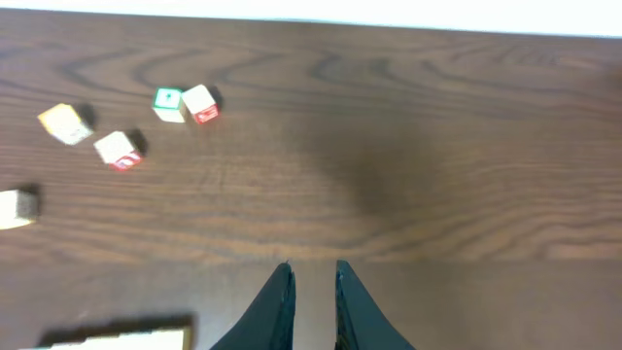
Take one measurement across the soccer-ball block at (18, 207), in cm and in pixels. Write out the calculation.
Real size ≈ 3.8 cm
Endpoints: (18, 190), (18, 226)
Apparent size = 226 − 190 = 36 px
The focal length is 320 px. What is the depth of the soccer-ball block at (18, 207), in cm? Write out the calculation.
Depth = focal length × real size ÷ apparent size = 320 × 3.8 ÷ 36 = 33.8 cm
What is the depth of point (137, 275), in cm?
33.7
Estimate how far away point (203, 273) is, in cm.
34.3
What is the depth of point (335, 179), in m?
0.390
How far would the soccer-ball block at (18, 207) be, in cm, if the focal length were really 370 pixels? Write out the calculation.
Depth = focal length × real size ÷ apparent size = 370 × 3.8 ÷ 36 = 39.1 cm
